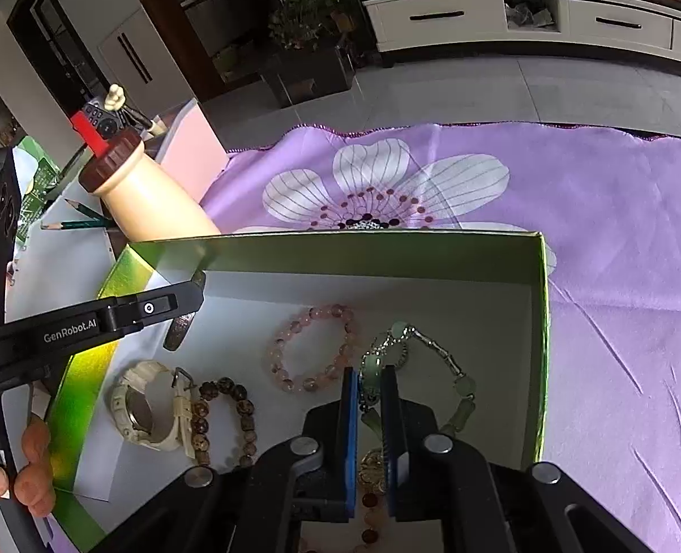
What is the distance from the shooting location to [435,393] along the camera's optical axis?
166 millimetres

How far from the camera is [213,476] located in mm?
64

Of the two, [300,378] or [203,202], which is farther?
[203,202]

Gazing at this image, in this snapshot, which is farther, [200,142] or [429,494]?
[200,142]

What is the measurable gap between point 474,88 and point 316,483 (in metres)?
1.427

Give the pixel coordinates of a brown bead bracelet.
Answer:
(223, 419)

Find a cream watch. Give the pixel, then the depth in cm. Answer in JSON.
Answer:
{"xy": [150, 402], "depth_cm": 21.9}

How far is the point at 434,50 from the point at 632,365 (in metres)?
1.635

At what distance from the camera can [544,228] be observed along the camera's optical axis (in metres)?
0.201

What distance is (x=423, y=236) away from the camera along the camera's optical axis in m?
0.140

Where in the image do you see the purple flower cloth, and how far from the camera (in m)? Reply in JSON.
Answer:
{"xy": [659, 261], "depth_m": 0.154}

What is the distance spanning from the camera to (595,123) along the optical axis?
2.771ft

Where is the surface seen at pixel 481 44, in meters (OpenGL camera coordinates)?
(0.603, 1.056, -1.219)

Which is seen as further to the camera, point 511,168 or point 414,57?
point 414,57

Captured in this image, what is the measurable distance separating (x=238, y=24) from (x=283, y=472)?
354.5 cm

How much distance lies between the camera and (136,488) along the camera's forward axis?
0.191 metres

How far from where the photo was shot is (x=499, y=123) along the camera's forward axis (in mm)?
280

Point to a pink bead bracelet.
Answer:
[314,346]

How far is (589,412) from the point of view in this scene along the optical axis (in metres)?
0.131

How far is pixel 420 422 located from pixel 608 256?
0.586 feet

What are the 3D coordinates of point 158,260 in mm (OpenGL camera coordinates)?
(-138, 13, -239)

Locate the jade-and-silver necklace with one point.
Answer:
(433, 346)

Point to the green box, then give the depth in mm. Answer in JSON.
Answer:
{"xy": [540, 317], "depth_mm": 105}
